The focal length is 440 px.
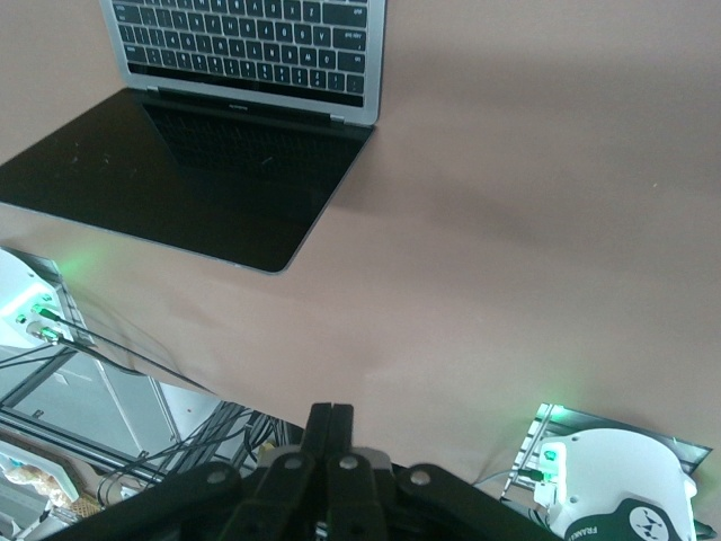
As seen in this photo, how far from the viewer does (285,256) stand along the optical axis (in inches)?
11.93

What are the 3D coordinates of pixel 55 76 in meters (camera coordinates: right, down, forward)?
(-0.374, -0.239, 0.525)

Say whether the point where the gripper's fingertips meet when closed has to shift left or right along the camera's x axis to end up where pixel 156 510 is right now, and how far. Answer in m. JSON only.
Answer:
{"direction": "left", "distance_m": 0.036}

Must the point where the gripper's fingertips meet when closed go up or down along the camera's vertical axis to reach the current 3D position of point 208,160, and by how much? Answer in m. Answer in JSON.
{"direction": "up", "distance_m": 0.160}

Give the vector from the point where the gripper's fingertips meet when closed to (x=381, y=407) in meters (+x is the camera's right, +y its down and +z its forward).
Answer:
(0.039, 0.154, 0.526)

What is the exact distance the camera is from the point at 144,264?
67.8 centimetres

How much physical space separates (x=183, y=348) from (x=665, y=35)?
0.79 m

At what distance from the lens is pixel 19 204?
1.122 feet

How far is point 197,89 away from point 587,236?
428 mm

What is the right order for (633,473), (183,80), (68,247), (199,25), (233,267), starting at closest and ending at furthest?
(199,25) → (183,80) → (633,473) → (233,267) → (68,247)

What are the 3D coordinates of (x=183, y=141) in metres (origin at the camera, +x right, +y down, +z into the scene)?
(-0.172, -0.125, 0.413)

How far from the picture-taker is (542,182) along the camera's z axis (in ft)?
1.33

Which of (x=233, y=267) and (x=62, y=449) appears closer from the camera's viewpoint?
(x=233, y=267)

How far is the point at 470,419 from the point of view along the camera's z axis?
0.64 meters

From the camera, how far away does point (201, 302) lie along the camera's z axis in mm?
688

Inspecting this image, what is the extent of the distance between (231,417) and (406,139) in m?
1.32

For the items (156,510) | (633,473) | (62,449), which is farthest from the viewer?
(62,449)

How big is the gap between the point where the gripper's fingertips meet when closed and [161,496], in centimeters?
7.3

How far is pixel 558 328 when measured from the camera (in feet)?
1.63

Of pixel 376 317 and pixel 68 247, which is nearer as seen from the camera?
pixel 376 317

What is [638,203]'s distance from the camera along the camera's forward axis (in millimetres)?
390

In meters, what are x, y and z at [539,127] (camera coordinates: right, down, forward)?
(0.155, -0.127, 0.381)

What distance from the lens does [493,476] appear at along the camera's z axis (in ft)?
2.27

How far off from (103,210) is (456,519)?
1.139 ft

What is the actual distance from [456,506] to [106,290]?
0.81 metres

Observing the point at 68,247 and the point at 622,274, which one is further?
the point at 68,247

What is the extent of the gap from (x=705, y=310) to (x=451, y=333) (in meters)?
0.26
